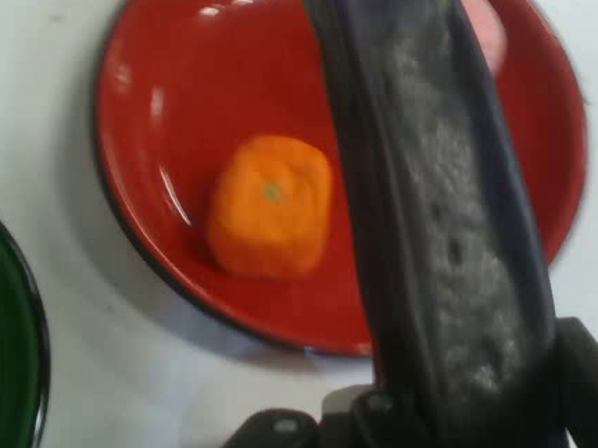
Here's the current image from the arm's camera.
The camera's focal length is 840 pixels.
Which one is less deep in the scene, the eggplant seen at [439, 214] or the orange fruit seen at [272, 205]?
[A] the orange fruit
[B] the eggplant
B
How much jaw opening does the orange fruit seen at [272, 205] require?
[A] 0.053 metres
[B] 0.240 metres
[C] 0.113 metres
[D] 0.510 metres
A
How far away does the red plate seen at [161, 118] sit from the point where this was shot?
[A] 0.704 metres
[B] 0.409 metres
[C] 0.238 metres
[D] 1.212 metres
B
